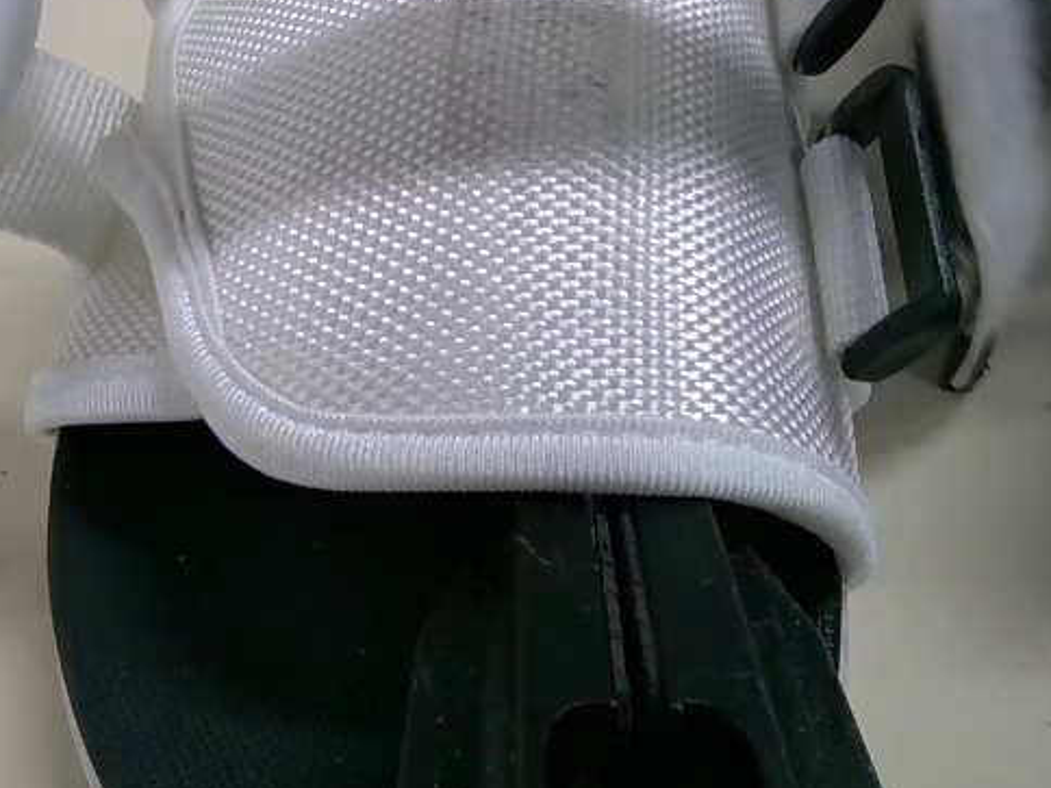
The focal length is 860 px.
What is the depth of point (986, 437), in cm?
12.2
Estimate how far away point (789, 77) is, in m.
0.112
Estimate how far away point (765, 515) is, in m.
0.083
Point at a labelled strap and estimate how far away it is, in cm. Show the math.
Location: (29, 187)
Edge pixels: (12, 231), (75, 69)
Size in the image = √((75 − 12)² + (231 − 69)²) = 174 px
Real size ≈ 2.4 cm
Depth = focal length × real size ÷ size in the image = 860 × 2.4 ÷ 174 = 11.9 cm
